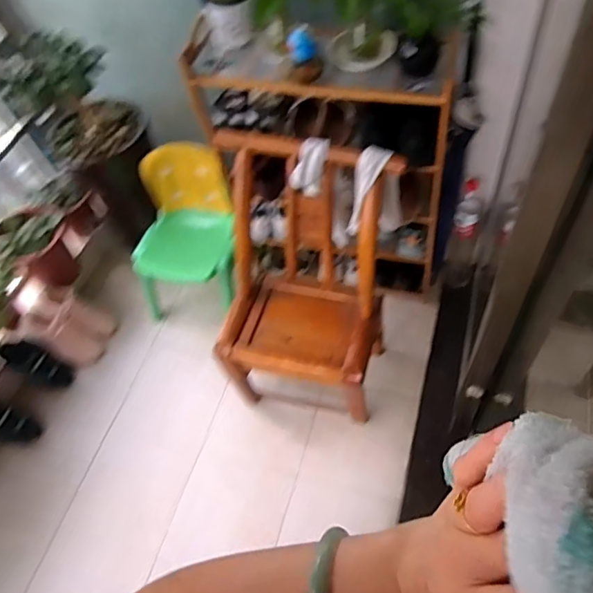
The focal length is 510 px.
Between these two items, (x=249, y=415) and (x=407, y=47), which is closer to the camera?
(x=407, y=47)

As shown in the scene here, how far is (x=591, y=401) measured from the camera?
1257 mm

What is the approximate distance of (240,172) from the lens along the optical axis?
120.5cm

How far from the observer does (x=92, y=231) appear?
1870mm

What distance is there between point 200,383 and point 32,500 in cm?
53.3

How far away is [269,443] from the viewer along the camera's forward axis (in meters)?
1.504

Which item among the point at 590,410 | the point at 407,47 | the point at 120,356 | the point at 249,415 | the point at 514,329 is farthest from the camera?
the point at 120,356

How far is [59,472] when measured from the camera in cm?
154.6

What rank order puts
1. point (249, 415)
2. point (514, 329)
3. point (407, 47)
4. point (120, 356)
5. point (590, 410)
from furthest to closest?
point (120, 356) > point (249, 415) > point (590, 410) > point (407, 47) > point (514, 329)

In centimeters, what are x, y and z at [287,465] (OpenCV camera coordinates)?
(-1.8, 47.5, 146.1)

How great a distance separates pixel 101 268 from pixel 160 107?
593 mm

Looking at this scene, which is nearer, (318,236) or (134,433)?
(318,236)

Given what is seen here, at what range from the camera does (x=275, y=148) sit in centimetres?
119.4

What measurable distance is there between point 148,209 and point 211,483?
2.941ft

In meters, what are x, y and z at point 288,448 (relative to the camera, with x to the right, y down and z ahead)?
(-0.014, 0.435, 1.483)

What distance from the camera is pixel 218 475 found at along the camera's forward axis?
4.901 feet

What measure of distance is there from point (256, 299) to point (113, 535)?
753 millimetres

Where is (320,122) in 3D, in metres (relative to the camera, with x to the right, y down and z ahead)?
(0.065, -0.432, 1.267)

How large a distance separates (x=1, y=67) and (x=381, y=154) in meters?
1.200

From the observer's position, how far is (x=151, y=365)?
168.0 centimetres

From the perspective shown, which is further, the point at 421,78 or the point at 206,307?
the point at 206,307

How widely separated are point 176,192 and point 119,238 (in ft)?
1.298

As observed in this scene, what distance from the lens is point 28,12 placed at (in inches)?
62.21
